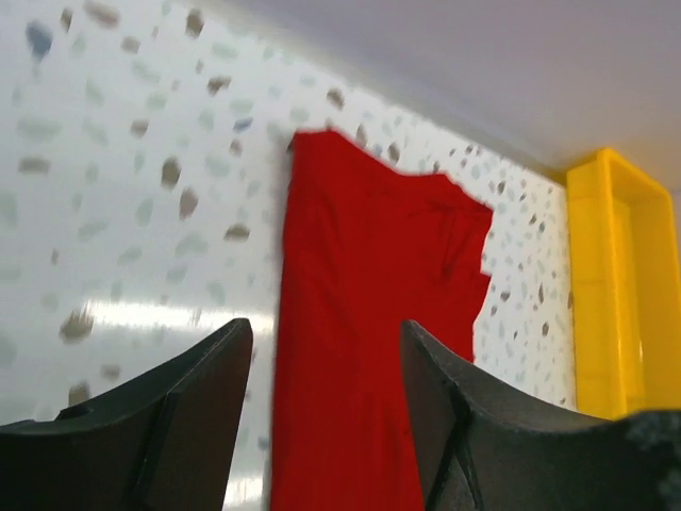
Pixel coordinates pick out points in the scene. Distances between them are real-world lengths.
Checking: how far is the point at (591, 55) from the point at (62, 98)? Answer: 42.4 cm
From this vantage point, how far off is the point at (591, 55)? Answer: 37.2 cm
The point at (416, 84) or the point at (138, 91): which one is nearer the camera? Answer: the point at (138, 91)
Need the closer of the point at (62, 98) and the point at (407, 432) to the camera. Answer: the point at (62, 98)
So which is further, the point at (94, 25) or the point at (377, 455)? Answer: the point at (377, 455)
